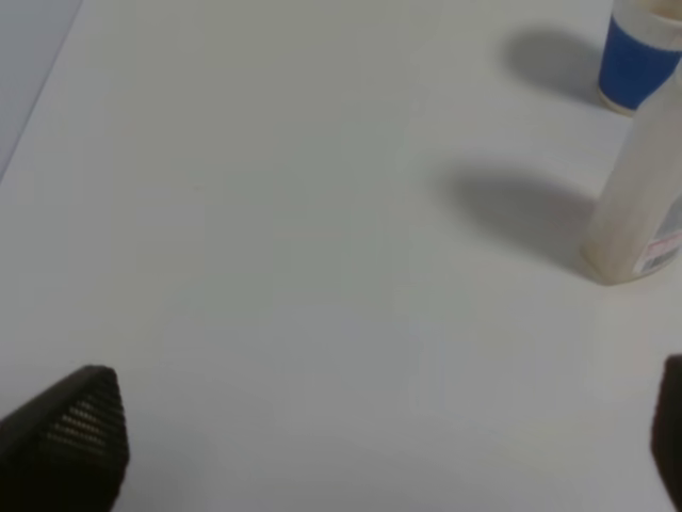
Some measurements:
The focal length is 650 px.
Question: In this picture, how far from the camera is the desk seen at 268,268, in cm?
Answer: The depth is 41.4cm.

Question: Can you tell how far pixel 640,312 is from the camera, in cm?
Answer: Somewhere near 38.2cm.

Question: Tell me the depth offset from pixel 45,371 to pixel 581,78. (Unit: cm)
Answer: Approximately 11.7cm.

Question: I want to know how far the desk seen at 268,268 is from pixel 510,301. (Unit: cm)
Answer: My estimate is 15.2cm.

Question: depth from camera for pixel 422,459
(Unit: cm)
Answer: 33.9cm or so.

